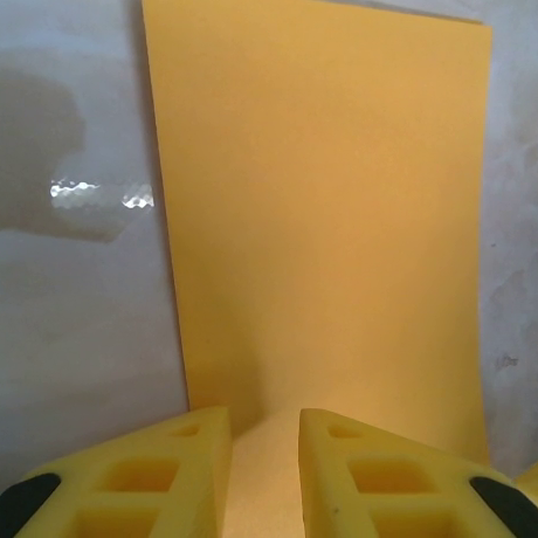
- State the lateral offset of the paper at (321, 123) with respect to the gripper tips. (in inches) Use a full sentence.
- In the left-right direction, the paper at (321, 123) is displaced from the claw by 0.5 inches right.
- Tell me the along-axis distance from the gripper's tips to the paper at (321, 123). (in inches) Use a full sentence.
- Along the tool axis, the paper at (321, 123) sits beyond the tool tip by 1.2 inches.
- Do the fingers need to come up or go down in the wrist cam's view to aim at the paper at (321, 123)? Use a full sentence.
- In image space, the end effector points at the paper at (321, 123) after moving up.
